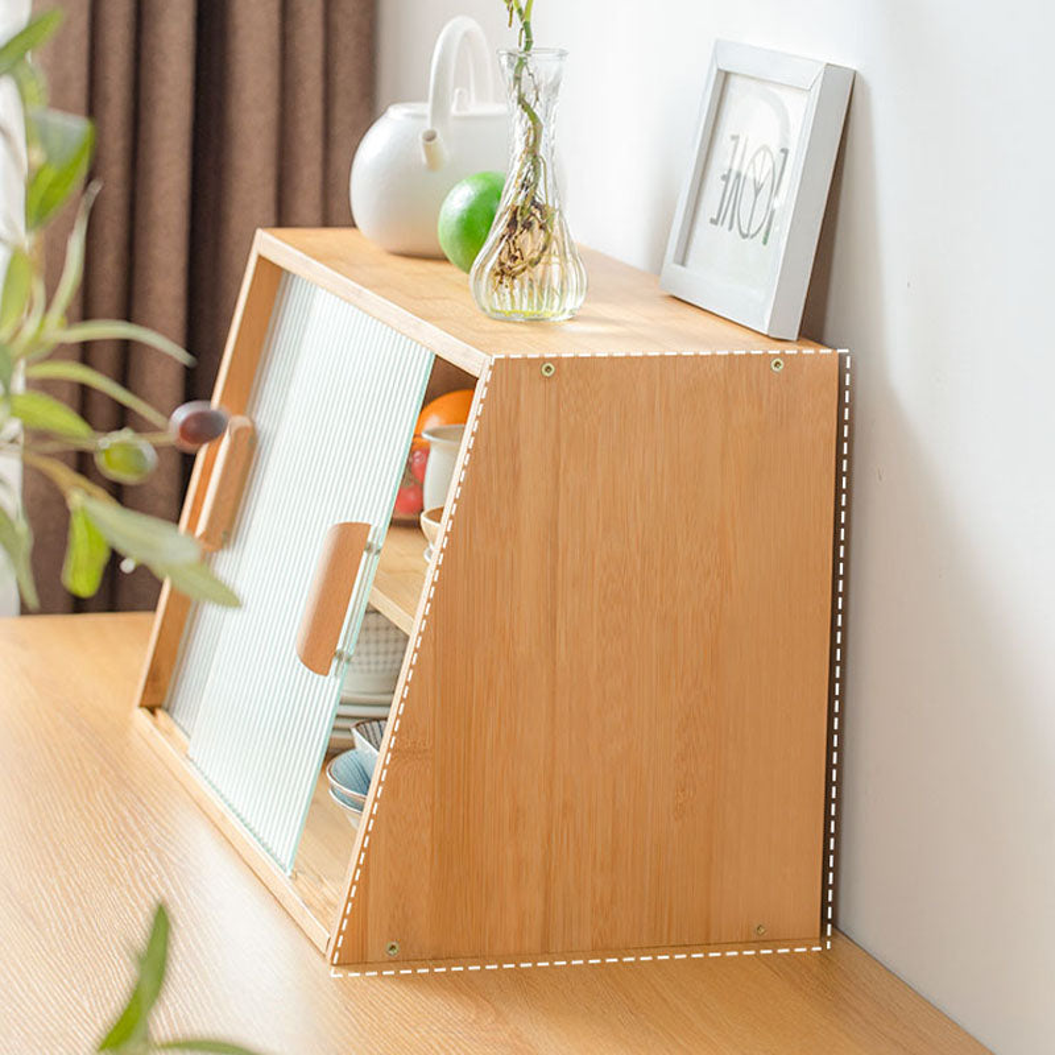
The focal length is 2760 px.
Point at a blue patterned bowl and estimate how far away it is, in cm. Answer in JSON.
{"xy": [350, 778], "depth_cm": 198.5}
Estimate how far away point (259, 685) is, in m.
2.032
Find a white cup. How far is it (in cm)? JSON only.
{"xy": [441, 462], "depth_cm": 196.4}
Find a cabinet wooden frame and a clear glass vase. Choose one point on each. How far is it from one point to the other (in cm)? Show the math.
Cabinet wooden frame: pixel (587, 632), depth ≈ 174.9 cm
Clear glass vase: pixel (530, 206), depth ≈ 184.0 cm
Gap in the image plane ≈ 28.3 cm
Depth gap = 184.0 - 174.9 = 9.1 cm
Straight-line distance = √(gap in the image plane² + depth gap²) = √(28.3² + 9.1²) = 29.7 cm
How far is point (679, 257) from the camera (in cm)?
193.4
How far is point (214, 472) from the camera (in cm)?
217.0
